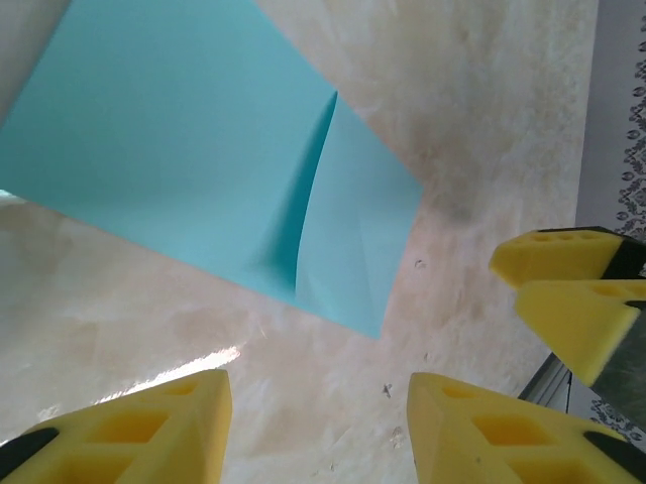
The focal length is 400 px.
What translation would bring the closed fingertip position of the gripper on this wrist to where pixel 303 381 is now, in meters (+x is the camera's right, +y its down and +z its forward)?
(-0.007, 0.030, 0.094)

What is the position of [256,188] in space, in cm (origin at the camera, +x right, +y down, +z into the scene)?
(-2.3, -2.2, 15.4)

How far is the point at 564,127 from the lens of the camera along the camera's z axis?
46.0 centimetres

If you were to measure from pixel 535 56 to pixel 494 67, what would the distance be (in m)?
0.100

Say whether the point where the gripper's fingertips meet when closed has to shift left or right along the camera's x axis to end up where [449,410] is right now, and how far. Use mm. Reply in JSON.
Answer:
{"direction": "right", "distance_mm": 23}

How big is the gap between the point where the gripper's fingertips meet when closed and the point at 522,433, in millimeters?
43

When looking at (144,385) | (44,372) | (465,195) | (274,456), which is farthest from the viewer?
(465,195)

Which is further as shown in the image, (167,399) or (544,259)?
(544,259)

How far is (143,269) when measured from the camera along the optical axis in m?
0.126

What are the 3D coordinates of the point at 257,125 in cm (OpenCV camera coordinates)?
(-2.2, -4.6, 15.1)

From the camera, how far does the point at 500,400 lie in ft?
0.244

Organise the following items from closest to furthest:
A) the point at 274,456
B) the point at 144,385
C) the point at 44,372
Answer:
the point at 44,372 < the point at 144,385 < the point at 274,456

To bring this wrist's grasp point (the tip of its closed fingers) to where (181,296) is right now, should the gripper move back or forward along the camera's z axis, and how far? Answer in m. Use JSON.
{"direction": "forward", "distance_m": 0.043}

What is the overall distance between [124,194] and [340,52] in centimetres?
11.5

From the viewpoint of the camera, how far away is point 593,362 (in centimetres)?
13.4

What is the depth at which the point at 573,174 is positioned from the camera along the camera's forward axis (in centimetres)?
52.4

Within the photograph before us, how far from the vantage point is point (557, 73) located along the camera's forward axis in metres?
0.417

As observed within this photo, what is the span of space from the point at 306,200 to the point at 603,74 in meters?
0.637

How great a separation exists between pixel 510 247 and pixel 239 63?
149 mm

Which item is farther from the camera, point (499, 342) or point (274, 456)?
point (499, 342)

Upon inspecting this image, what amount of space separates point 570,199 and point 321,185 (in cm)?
48.5

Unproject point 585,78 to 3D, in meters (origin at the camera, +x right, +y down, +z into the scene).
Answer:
(0.348, -0.216, 0.507)

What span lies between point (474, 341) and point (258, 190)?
0.872ft

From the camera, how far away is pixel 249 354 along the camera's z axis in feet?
0.532

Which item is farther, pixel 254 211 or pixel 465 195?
pixel 465 195

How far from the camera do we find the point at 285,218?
0.167 meters

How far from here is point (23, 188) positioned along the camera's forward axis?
0.101 m
